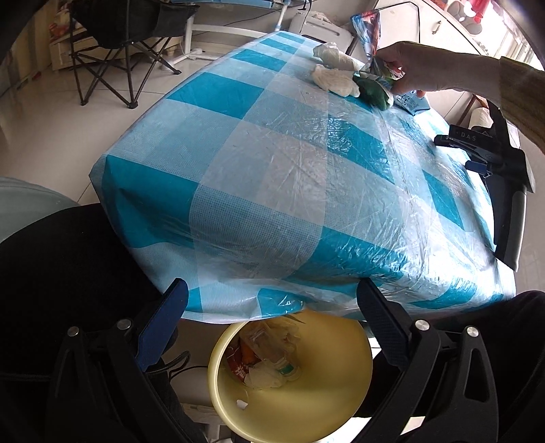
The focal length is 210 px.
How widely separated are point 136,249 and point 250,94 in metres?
0.129

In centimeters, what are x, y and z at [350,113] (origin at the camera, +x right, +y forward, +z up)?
(7.2, 16.3, 9.9)

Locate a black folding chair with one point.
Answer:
(112, 51)

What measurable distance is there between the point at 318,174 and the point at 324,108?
0.084 m

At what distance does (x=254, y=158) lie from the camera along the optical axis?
98 millimetres

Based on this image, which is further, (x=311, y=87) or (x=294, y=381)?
(x=294, y=381)

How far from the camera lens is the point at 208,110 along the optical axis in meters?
0.110

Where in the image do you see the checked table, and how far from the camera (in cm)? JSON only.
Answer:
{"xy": [273, 170], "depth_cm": 9.7}

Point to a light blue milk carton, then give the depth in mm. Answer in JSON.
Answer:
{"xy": [412, 102], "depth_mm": 240}

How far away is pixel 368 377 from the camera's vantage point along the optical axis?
21.1cm

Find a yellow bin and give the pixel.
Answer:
(341, 402)

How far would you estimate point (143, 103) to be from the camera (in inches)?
28.24

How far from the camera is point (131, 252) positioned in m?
0.108

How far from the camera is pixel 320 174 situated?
0.106 meters

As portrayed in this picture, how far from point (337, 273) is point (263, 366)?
0.376 m

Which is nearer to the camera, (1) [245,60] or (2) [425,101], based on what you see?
(1) [245,60]

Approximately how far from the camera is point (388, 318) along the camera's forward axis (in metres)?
0.070

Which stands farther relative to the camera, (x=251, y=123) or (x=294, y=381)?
(x=294, y=381)

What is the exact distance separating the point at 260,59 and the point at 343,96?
0.331ft

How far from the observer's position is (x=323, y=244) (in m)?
0.087

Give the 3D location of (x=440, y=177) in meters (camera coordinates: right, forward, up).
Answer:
(0.183, 0.169, 0.048)
